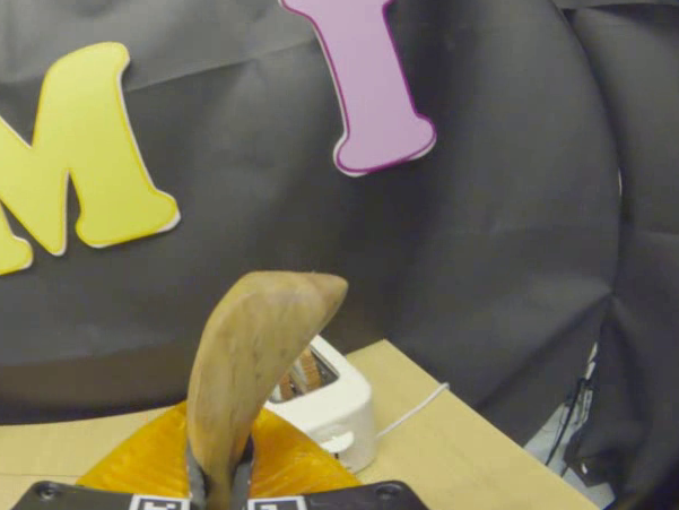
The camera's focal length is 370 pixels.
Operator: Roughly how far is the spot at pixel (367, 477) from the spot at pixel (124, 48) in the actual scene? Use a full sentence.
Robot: As the crow flies, the spot at pixel (367, 477) to the spot at pixel (124, 48) is 68.4 cm.
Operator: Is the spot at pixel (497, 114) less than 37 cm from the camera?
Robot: no
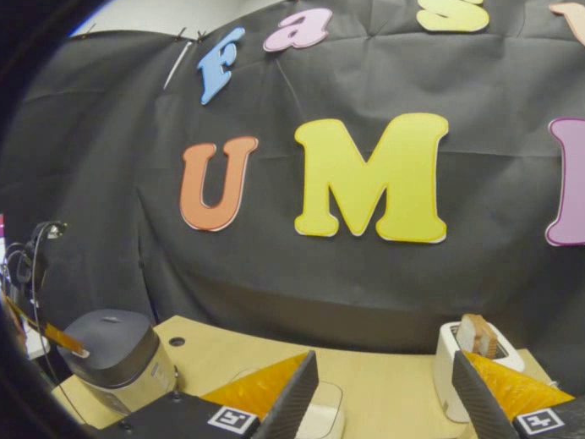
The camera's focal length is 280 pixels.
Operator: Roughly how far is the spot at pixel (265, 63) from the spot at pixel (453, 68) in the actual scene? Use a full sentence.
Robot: As the crow flies, the spot at pixel (265, 63) to the spot at pixel (453, 68) is 57.7 cm.
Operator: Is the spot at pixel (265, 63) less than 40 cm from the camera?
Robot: no
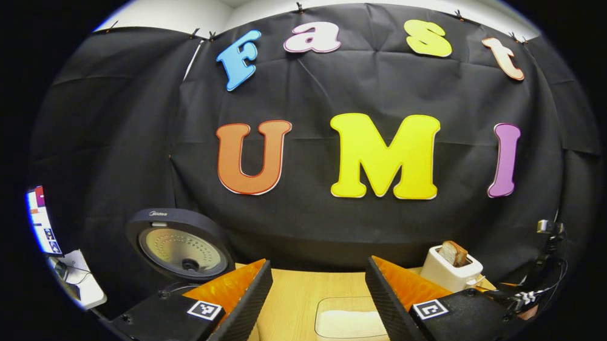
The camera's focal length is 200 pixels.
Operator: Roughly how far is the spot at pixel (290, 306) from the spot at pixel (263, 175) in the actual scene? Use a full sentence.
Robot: As the crow flies, the spot at pixel (290, 306) to the spot at pixel (263, 175) is 49.4 cm.
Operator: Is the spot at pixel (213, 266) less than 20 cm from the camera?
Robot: no
